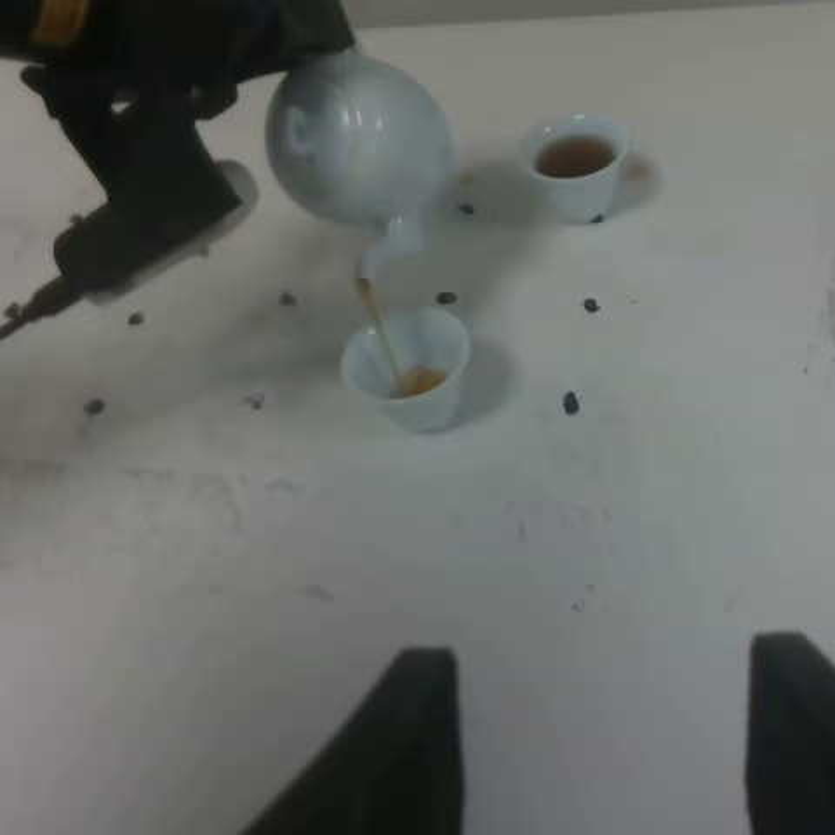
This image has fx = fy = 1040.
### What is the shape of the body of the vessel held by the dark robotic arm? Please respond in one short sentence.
The body of the vessel is rounded, nearly spherical.

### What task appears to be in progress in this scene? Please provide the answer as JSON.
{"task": "pouring a brown liquid from a teapot into a small cup"}

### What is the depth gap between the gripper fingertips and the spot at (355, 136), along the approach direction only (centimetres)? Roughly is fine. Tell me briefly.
Around 31 cm to go.

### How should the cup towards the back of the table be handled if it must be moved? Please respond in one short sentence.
It should be gripped gently by its sides and kept upright so that its contents do not spill.

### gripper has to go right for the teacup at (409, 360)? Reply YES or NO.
NO.

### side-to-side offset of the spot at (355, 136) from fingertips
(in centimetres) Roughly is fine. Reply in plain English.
8 cm to the left to line up with the spot at (355, 136).

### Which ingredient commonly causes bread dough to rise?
Yeast

